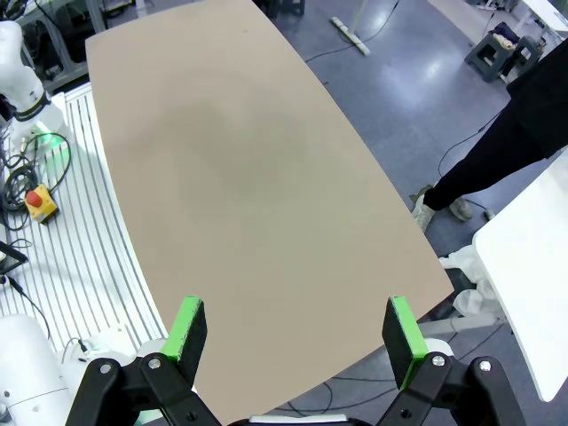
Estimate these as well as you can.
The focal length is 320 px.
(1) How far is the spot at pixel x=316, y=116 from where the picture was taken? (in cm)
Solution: 79.4
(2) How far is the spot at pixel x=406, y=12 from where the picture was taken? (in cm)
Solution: 262.5
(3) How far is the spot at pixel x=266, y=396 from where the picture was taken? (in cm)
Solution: 54.7
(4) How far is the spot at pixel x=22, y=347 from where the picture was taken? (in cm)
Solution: 29.5
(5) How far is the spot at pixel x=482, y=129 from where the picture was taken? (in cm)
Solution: 214.7
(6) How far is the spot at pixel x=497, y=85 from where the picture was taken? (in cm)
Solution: 245.4
